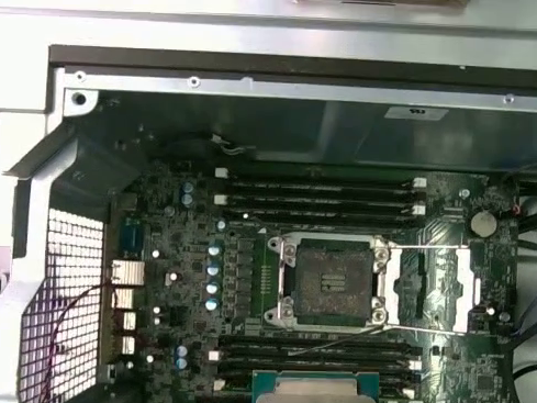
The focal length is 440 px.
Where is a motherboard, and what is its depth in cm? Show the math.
Pixel: (275, 267)
Opposite edges: (116, 315), (510, 325)
Size in the image = √((510 − 116)² + (325 − 315)²) = 394 px
Actual size ≈ 30.0 cm
Depth = focal length × actual size / size in the image = 440 × 30.0 / 394 = 33.5 cm
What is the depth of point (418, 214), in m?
0.322
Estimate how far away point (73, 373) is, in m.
0.263
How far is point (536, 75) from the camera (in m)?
0.190
